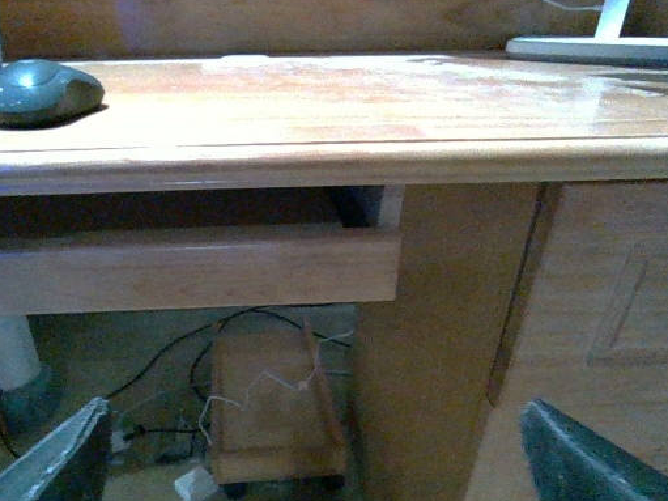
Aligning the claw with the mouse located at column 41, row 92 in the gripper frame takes 156 mm to the left and 20 mm up.
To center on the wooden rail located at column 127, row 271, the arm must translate left.
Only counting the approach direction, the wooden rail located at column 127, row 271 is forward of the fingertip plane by 223 mm.
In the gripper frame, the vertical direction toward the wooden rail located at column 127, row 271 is down.
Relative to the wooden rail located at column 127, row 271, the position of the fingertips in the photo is lower.
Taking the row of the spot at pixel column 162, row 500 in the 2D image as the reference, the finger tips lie above it.
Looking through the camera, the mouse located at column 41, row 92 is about 333 mm away.
